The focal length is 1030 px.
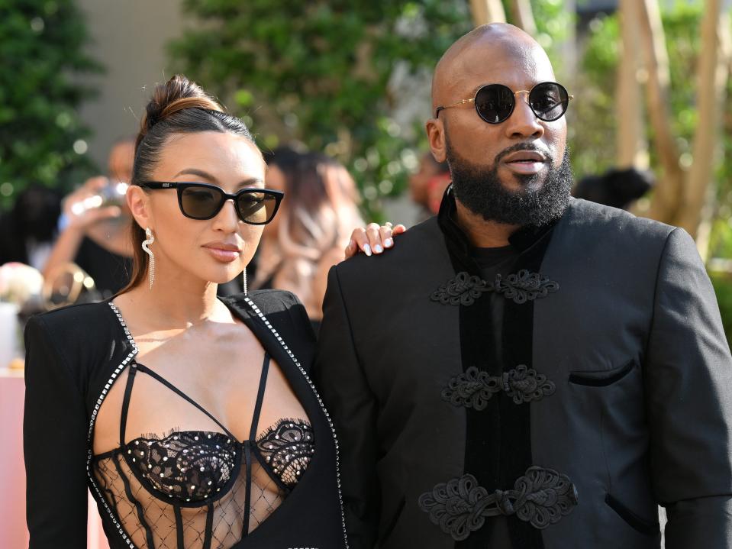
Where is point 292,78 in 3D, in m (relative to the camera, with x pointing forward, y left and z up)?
(8.95, 0.64, 1.71)

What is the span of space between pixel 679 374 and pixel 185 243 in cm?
135

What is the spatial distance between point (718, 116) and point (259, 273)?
163 inches

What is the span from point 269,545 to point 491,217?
1.05 metres

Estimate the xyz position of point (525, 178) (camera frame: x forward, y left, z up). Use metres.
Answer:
(2.70, -0.42, 0.25)

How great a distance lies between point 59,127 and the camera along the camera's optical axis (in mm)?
10111

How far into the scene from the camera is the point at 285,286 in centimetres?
471

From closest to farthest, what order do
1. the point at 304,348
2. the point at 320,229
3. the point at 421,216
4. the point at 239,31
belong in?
1. the point at 304,348
2. the point at 320,229
3. the point at 421,216
4. the point at 239,31

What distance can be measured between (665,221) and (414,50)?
8.21ft

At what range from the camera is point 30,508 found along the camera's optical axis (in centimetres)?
260

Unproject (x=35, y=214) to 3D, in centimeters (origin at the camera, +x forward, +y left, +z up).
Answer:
(659, 212, 39)

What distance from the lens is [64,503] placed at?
2588 mm

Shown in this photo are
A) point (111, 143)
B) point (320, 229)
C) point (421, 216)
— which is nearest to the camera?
point (320, 229)

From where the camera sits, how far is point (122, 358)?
272 centimetres

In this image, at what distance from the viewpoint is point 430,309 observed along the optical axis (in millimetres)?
2814

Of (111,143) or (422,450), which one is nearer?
(422,450)

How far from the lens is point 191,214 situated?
2.80 meters

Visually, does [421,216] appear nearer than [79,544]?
No

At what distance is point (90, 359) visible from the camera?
8.77 feet

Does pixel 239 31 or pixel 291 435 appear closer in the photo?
pixel 291 435

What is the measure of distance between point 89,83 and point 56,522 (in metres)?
9.04

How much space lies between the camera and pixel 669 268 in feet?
8.60

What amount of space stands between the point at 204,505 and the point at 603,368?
3.52ft
